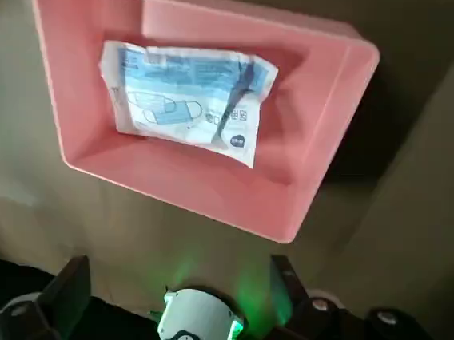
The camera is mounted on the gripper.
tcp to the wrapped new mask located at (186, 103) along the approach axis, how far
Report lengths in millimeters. 256mm along the approach axis.
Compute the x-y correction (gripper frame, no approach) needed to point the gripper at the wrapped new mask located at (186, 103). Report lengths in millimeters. Go 9mm left and 86mm up.
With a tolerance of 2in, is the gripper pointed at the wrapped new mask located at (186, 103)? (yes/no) No
